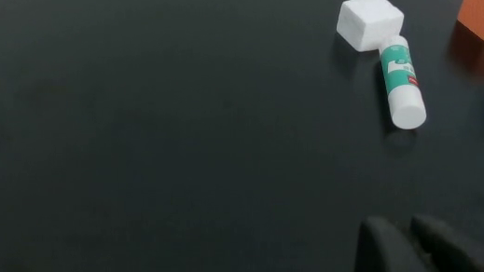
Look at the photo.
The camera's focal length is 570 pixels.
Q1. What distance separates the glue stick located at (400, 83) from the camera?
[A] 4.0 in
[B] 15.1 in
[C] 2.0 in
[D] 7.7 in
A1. [B]

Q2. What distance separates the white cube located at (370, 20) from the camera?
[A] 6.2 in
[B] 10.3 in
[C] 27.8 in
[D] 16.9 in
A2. [D]

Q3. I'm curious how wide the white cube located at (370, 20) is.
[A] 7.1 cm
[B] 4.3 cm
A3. [B]

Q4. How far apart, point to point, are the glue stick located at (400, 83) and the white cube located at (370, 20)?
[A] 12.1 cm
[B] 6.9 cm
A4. [B]

